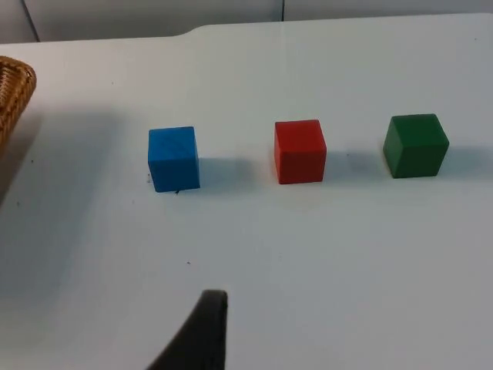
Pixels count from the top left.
| the green cube at (416, 144) grip opening | 2.9 in |
| the blue cube at (173, 157) width estimate | 1.9 in |
| spatial distance the red cube at (299, 151) to the blue cube at (173, 157) | 5.0 in |
| camera-to-basket distance | 19.9 in |
| the red cube at (299, 151) camera depth | 18.6 in |
